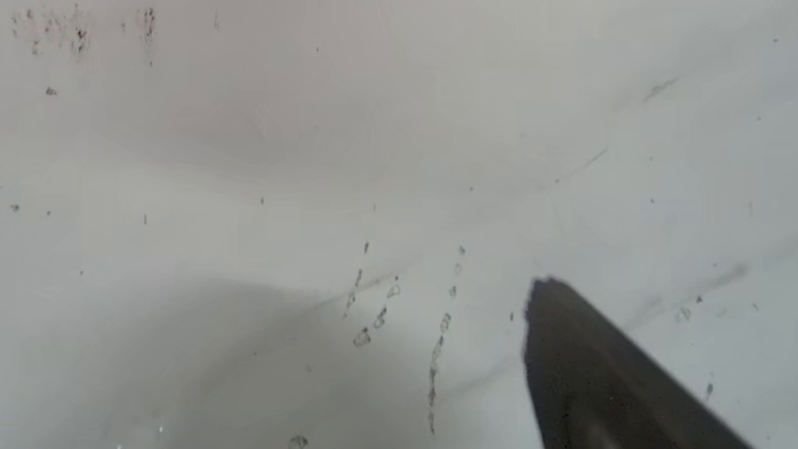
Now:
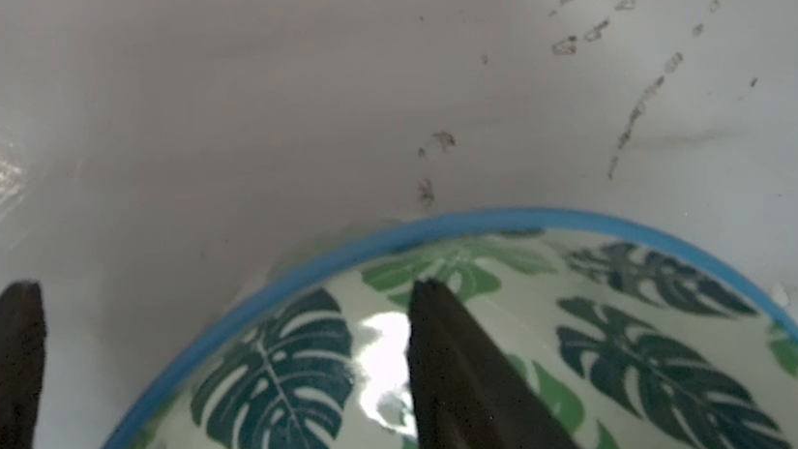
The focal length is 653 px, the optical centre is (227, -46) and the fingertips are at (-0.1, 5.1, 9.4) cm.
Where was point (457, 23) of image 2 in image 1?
[280, 347]
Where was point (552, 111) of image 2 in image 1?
[371, 391]
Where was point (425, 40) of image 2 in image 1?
[262, 367]
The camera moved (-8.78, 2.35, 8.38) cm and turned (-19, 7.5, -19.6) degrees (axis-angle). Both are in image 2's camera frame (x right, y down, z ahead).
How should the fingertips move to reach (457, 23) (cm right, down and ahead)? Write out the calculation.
Match in image 1: (280, 347)
Lens distortion: small
With the camera's turn undone = (280, 347) rotated by (19, -7.5, 19.6) degrees = (109, 81)
Disparity in x = 109 - 457 = -348 px
Pixels from centre = 109 - 227 = -118 px
Depth = (focal length · move right - pixels from centre · move ahead) / disparity = (653 · (-8.78) - (-118) · 8.38) / (-348) = (-5733.34 - (-988.84)) / (-348) = -4744.5 / (-348) = 13.6 cm
Right of the camera = (x - centre x) · depth / focal length = (457 - 227) · 13.6 / 653 = 4.8 cm
Down from the camera = (y - centre y) · depth / focal length = (23 - (-46)) · 13.6 / 653 = 1.4 cm
From the fingertips = (right, down, depth) - fingertips = (4.8, 1.4, 13.6) - (-0.1, 5.1, 9.4) = (4.9, -3.7, 4.2) cm
Between the fingers? no
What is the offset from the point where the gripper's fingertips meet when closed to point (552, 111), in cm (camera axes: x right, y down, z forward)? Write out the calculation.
Match in image 1: (371, 391)
Lens distortion: small
With the camera's turn undone = (371, 391) rotated by (19, -7.5, 19.6) degrees = (173, 133)
Disparity in x = 173 - 552 = -379 px
Pixels from centre = 173 - 227 = -54 px
Depth = (focal length · move right - pixels from centre · move ahead) / disparity = (653 · (-8.78) - (-54) · 8.38) / (-379) = (-5733.34 - (-452.52)) / (-379) = -5280.82 / (-379) = 13.9 cm
Right of the camera ≈ 6.9 cm
Down from the camera ≈ 3.1 cm
From the fingertips = (right, down, depth) - fingertips = (6.9, 3.1, 13.9) - (-0.1, 5.1, 9.4) = (7.0, -2.0, 4.5) cm
Between the fingers? no
